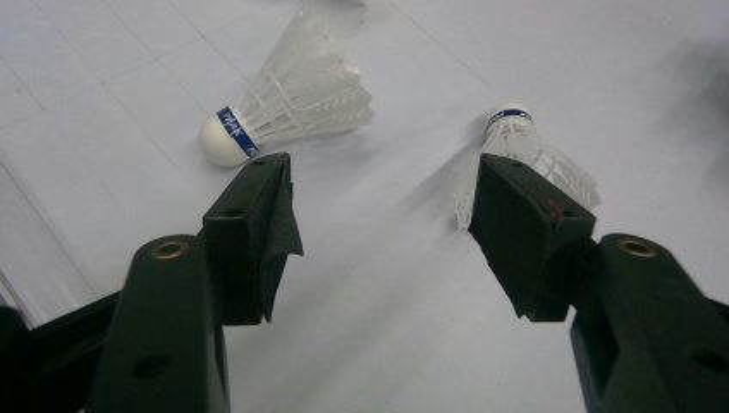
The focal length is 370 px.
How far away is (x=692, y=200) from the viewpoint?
8.95 inches

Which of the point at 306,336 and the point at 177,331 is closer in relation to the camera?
the point at 177,331

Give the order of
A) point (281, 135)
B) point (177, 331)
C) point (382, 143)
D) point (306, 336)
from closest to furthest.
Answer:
point (177, 331), point (306, 336), point (281, 135), point (382, 143)

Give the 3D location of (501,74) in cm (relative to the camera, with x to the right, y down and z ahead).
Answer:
(9.3, -8.8, 24.8)

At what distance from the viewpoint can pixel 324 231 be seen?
0.18 m

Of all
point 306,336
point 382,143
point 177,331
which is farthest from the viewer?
point 382,143

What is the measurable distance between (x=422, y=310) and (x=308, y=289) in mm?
54

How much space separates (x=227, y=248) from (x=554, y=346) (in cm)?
16.6

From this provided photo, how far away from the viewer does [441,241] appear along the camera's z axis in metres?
0.19

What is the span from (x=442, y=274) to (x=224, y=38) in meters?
0.19

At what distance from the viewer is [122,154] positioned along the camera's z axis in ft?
0.60

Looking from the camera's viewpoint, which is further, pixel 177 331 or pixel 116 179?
pixel 116 179

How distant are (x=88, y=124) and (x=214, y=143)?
7.2cm

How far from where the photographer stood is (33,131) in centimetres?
18.1

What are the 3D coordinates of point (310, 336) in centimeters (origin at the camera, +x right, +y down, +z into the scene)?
(-2.3, 5.7, 16.2)

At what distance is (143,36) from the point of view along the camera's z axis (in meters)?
0.22

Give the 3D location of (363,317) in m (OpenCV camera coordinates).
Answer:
(0.000, 0.051, 0.169)

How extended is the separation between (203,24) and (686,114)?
330mm

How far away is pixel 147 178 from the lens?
0.18 meters

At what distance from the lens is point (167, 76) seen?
0.21m

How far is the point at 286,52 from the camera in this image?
0.17 m

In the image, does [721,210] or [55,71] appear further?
[721,210]

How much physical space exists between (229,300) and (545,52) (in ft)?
0.91
